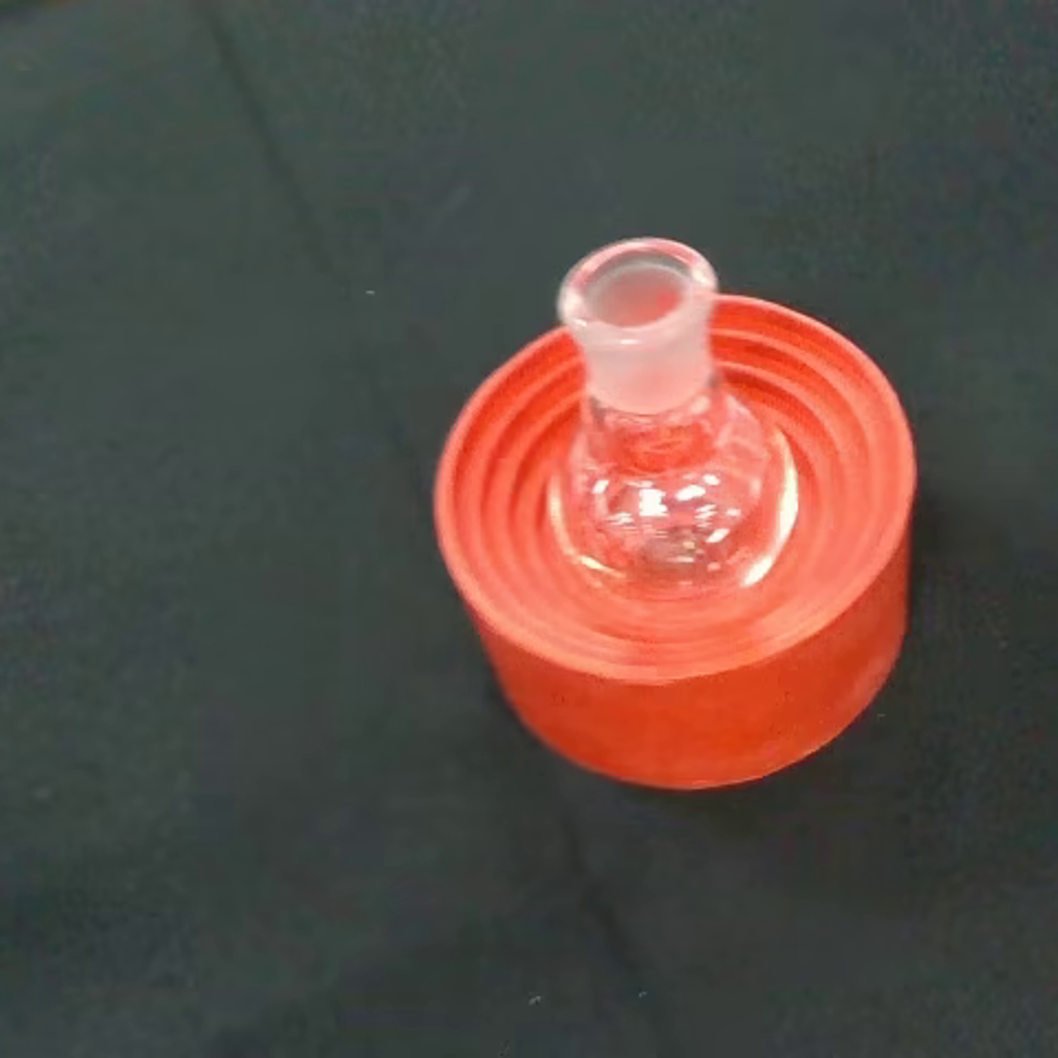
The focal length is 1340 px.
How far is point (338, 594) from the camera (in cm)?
33.0
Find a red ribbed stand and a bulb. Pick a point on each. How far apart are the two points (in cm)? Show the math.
Red ribbed stand: at (673, 693), depth ≈ 24.5 cm
Bulb: at (673, 494), depth ≈ 25.8 cm
Offset in the image plane ≈ 3.7 cm
Depth offset = 25.8 - 24.5 = 1.3 cm
Total distance = sqrt(offset in the image plane^2 + depth offset^2) = sqrt(3.7^2 + 1.3^2) = 3.9 cm
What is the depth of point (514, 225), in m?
0.393
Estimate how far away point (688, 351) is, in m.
0.235
